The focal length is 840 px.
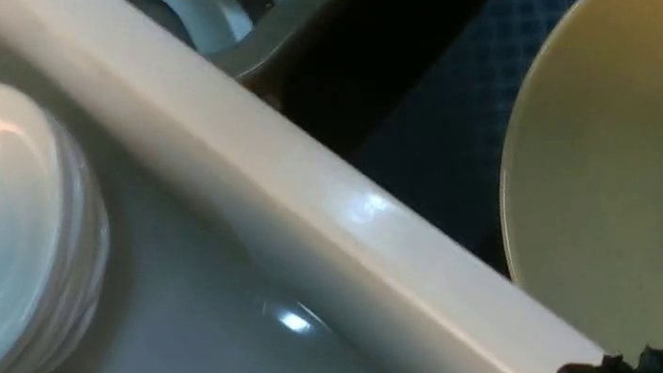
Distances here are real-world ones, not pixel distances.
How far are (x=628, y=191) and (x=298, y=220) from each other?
154mm

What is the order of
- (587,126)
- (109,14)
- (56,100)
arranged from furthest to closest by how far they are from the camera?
(56,100) > (587,126) > (109,14)

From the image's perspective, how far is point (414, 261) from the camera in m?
0.217

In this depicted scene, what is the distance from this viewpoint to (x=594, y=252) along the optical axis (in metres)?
0.307

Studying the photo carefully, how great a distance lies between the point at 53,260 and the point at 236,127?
0.350 ft

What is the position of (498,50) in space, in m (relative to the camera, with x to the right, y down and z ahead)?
(0.075, -0.061, 0.384)

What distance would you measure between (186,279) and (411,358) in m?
0.129

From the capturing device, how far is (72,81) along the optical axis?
315mm

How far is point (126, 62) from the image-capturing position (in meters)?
0.252

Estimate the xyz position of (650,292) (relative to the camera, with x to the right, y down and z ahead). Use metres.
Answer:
(0.119, 0.040, 0.320)

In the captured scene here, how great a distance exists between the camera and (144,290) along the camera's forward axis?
0.366 m

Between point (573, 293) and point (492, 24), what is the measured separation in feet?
0.495

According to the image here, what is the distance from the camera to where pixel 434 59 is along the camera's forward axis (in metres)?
0.384

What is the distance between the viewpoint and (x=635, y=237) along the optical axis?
0.325 meters

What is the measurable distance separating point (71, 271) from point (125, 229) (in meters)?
0.061

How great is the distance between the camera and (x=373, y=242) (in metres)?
0.221

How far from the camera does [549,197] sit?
0.293m

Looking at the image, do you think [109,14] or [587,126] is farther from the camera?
[587,126]

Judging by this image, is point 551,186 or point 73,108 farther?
point 73,108

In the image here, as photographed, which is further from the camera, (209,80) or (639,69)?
(639,69)

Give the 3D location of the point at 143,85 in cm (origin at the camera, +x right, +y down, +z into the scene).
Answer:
(-5.5, -3.0, 24.8)

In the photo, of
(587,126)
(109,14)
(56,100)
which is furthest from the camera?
(56,100)
